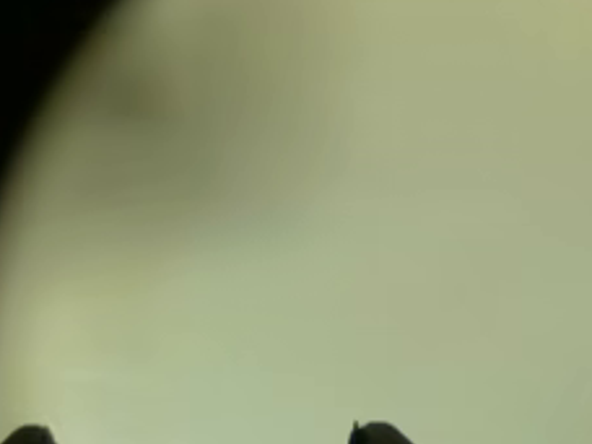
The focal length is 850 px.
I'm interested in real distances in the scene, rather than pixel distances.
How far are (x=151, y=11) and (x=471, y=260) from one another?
0.264ft

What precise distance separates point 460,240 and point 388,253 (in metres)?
0.016

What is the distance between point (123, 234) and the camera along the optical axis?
0.457 ft

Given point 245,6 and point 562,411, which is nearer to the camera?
point 245,6

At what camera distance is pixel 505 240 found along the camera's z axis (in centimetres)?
17.4

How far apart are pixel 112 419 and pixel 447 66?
0.087m

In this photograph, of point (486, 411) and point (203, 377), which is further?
point (486, 411)

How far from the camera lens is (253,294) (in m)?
0.152

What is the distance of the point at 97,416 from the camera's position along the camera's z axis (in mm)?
143

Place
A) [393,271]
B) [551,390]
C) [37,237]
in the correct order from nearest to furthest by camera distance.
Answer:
[37,237]
[393,271]
[551,390]

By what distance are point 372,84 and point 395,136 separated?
0.036 ft

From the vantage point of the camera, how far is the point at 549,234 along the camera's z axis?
0.586 ft

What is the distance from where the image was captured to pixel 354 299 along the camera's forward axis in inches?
6.36

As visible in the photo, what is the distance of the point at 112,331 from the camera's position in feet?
0.465

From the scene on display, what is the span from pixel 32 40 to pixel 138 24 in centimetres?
1.7

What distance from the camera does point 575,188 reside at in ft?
0.584

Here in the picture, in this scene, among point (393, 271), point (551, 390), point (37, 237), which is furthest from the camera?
point (551, 390)

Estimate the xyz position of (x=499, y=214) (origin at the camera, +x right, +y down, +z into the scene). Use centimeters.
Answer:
(3.9, -0.2, 17.1)

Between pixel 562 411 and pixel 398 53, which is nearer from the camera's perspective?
pixel 398 53

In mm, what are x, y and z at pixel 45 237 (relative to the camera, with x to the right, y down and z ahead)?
(-41, 2, 134)

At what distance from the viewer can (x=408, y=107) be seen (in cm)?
15.6

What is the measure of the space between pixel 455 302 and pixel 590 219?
3.5 cm

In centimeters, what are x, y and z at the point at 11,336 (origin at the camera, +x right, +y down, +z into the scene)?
(-4.7, 1.9, 13.5)
